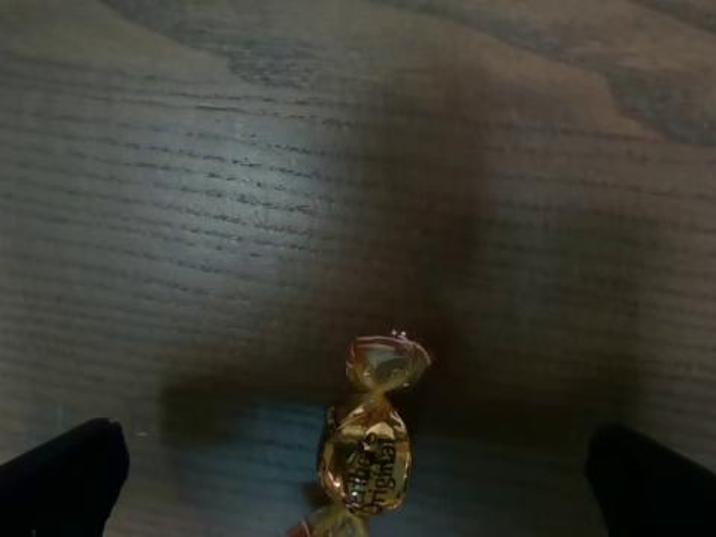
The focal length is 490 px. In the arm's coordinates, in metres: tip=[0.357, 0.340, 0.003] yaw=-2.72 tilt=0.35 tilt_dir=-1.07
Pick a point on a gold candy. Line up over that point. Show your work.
Gold candy: pixel (367, 445)
Where the gripper would land: (369, 417)
Gap right in the image ≈ 0.000 m
Gap up in the image ≈ -0.005 m
Image right, in the arm's axes = (cos(yaw), sin(yaw)) = (cos(-2.72), sin(-2.72)) = (-0.912, -0.409)
Image up, in the arm's axes = (-sin(yaw), cos(yaw)) = (0.409, -0.912)
Move = gap right * image right + gap up * image up = 0.000 * (-0.912, -0.409) + (-0.005) * (0.409, -0.912) = (-0.002, 0.005) m
Target = tip + move = (0.357, 0.340) + (-0.002, 0.005) = (0.355, 0.345) m
Length of the move = sqrt((-0.002)^2 + 0.005^2) = 0.005 m
Lined up already (within 0.02 m)? 0.005 < 0.02, so yes
